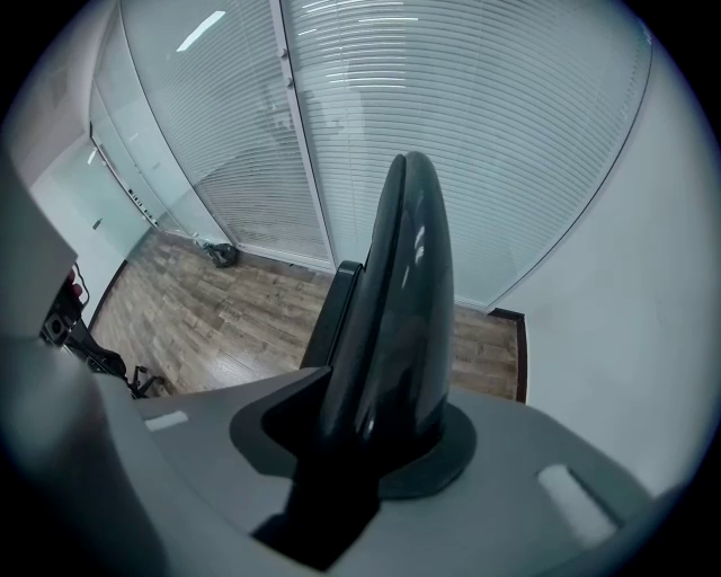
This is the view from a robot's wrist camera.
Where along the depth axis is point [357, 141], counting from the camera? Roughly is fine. 0.49 m
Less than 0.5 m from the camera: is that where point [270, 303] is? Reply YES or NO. NO
